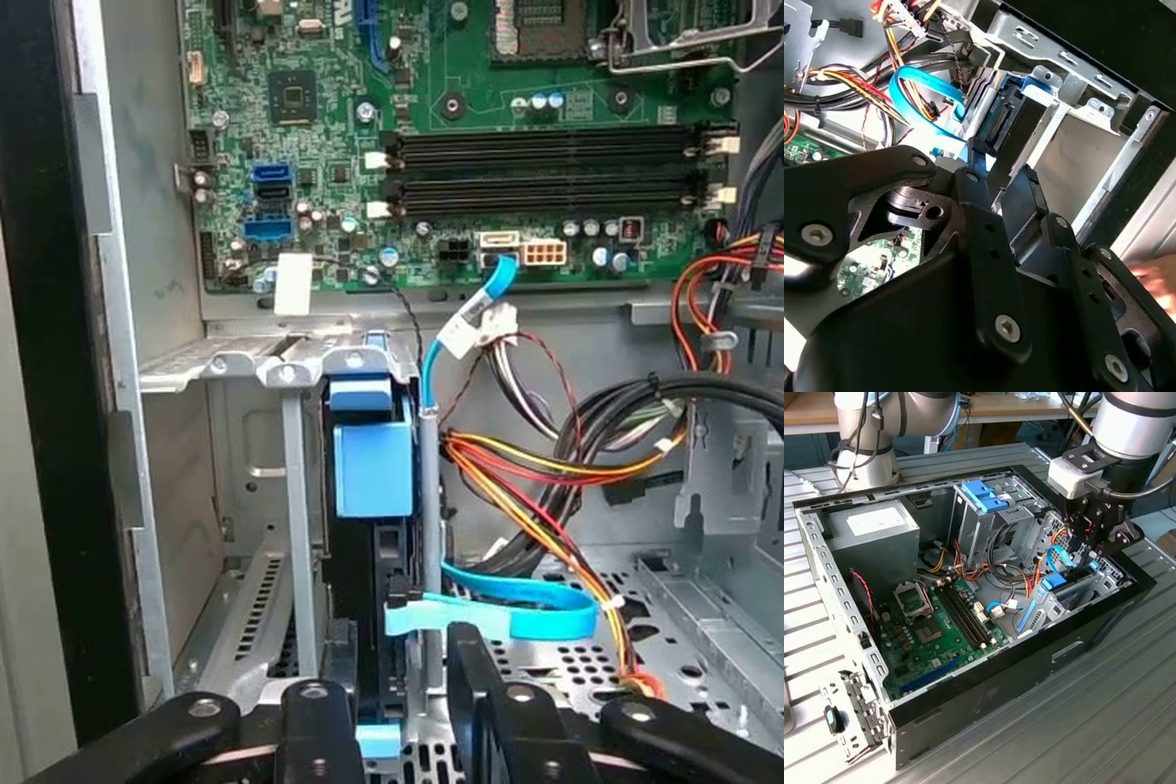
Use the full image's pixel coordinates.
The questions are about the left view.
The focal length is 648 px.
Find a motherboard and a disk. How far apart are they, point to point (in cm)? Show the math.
Motherboard: pixel (490, 162), depth ≈ 28.8 cm
Disk: pixel (373, 466), depth ≈ 17.7 cm
Gap in the image plane ≈ 13.6 cm
Depth gap = 28.8 - 17.7 = 11.1 cm
Straight-line distance = sqrt(gap in the image plane^2 + depth gap^2) = sqrt(13.6^2 + 11.1^2) = 17.6 cm
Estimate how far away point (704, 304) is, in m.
0.303
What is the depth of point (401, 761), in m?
0.196
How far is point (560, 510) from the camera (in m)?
0.273
